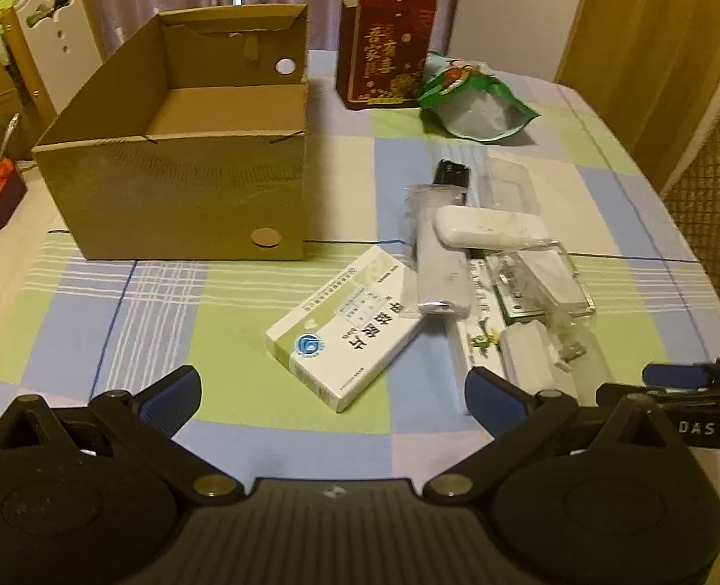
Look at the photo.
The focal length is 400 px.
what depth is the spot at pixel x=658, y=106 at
68.7 cm
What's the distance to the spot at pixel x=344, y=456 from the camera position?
24.4 cm
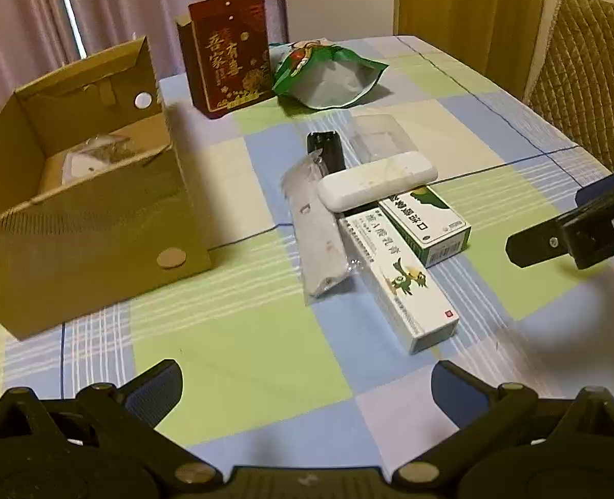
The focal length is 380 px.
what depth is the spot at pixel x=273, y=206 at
36.8 cm
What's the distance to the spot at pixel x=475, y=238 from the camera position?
32.7 cm
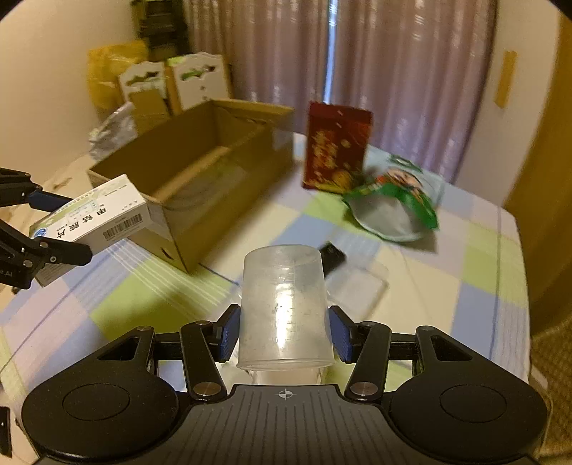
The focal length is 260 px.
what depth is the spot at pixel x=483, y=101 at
81.1 cm
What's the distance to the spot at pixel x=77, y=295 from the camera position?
31.3 cm
